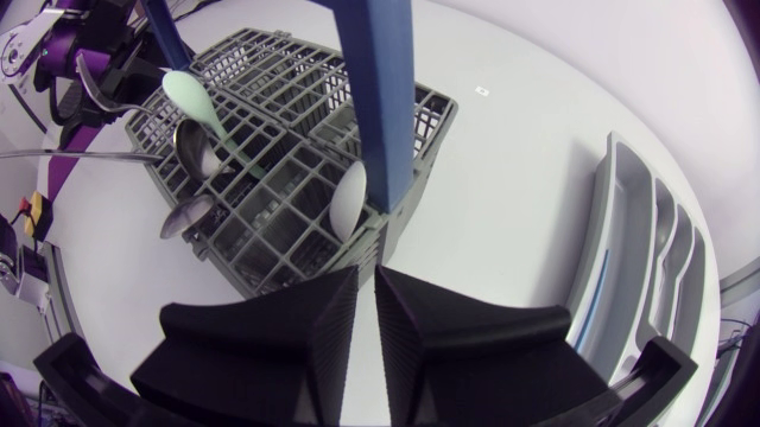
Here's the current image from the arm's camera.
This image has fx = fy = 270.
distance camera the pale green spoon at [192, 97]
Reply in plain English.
I'd say 108 millimetres.
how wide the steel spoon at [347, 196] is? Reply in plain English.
Probably around 12 millimetres.
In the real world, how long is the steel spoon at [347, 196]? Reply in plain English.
It's about 28 millimetres long.
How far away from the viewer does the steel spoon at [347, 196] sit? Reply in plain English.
Its depth is about 95 millimetres.
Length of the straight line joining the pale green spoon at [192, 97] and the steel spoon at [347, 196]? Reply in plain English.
Around 97 millimetres.
